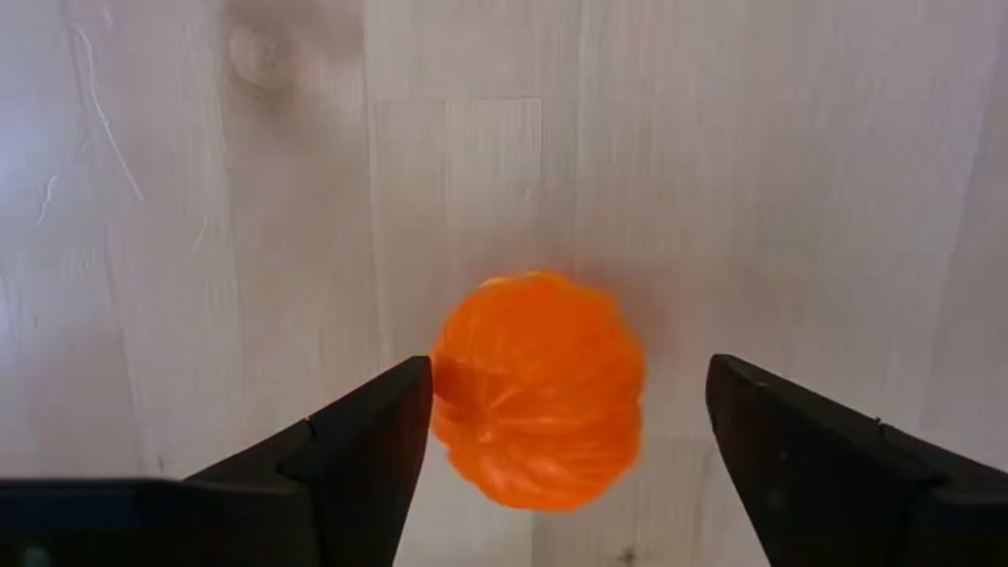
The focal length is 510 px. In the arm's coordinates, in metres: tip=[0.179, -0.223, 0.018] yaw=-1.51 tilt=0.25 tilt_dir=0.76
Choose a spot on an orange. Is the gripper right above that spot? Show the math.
Orange: pixel (537, 356)
Where the gripper would land: (555, 377)
Gap right in the image ≈ -0.003 m
Gap up in the image ≈ 0.008 m
Image right, in the arm's axes = (cos(yaw), sin(yaw)) = (cos(-1.51), sin(-1.51)) = (0.061, -0.998)
Image up, in the arm's axes = (-sin(yaw), cos(yaw)) = (0.998, 0.061)
Move = gap right × image right + gap up × image up = -0.003 × (0.061, -0.998) + 0.008 × (0.998, 0.061) = (0.008, 0.003) m
Target = tip + move = (0.179, -0.223) + (0.008, 0.003) = (0.187, -0.220) m
Length of the move = √(0.008² + 0.003²) = 0.009 m
Lined up (within 0.02 m)? 0.009 < 0.02, so yes
